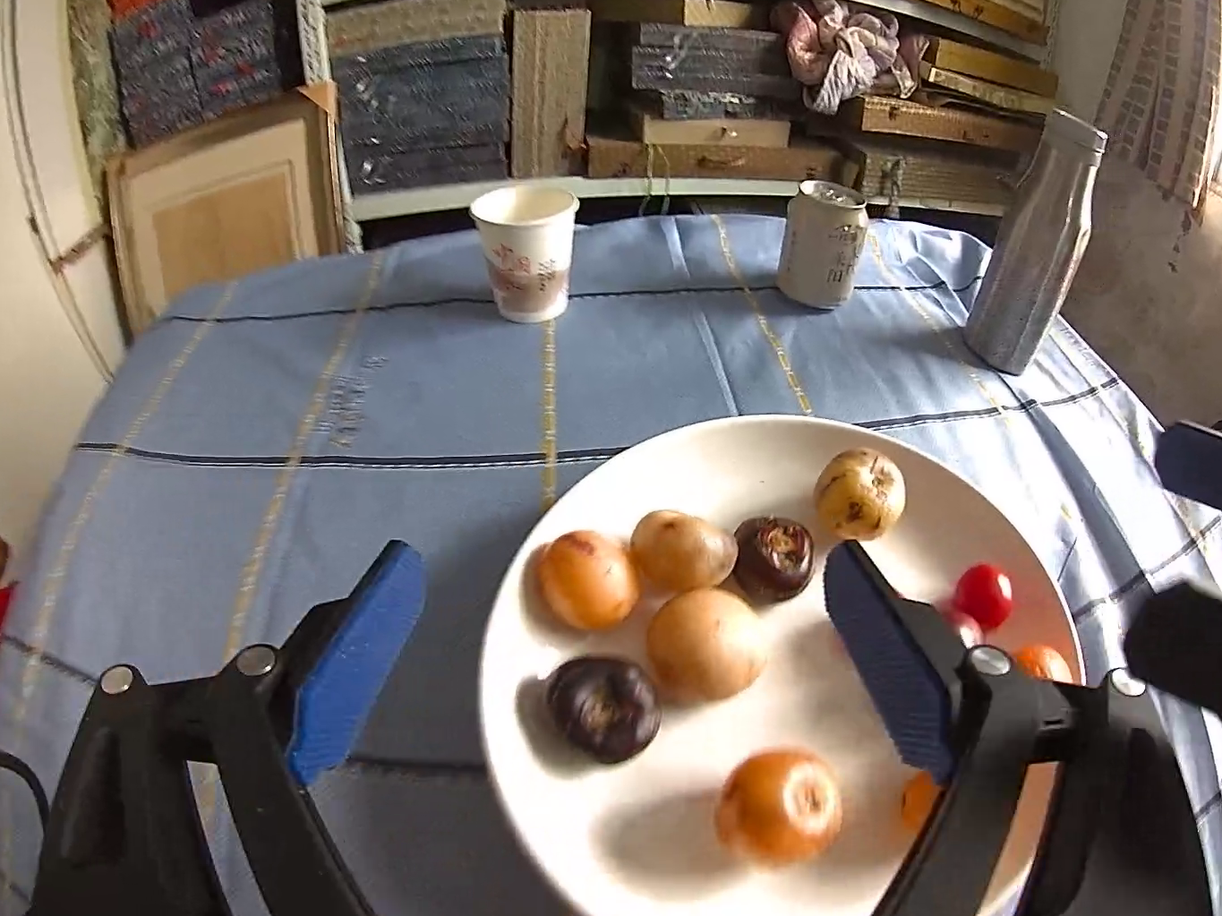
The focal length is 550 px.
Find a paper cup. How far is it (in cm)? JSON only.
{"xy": [528, 225], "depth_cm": 33.2}
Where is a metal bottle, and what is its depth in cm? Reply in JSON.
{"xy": [1040, 249], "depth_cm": 30.6}
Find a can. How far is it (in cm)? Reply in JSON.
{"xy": [826, 229], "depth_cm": 36.9}
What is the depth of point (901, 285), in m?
0.46
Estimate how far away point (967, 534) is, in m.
0.23
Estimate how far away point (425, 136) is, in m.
1.06
